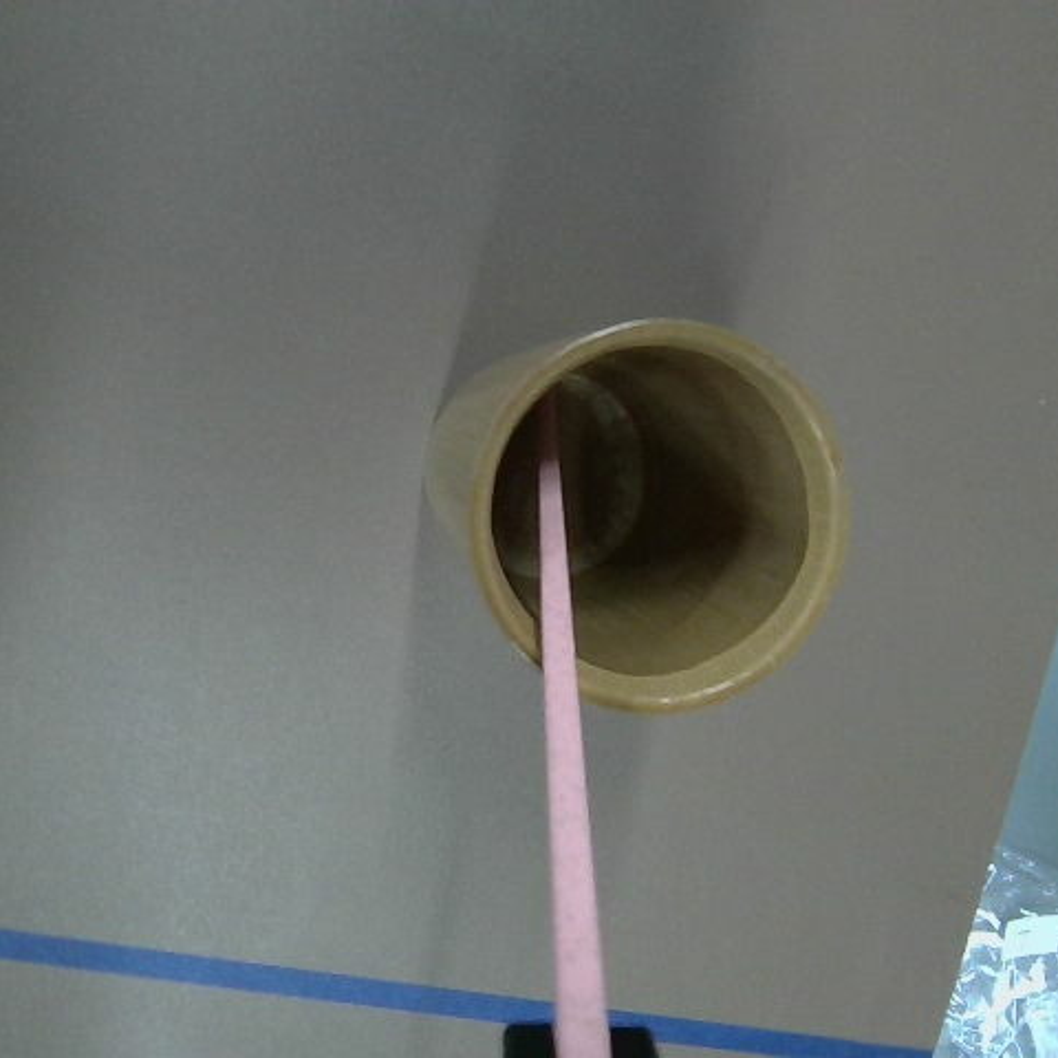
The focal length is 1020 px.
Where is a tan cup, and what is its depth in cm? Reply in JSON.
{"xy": [655, 512], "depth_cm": 31.2}
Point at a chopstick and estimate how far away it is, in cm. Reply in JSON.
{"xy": [558, 726], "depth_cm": 17.6}
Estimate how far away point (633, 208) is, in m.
0.329
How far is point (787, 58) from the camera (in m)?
0.330
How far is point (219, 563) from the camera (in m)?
0.325
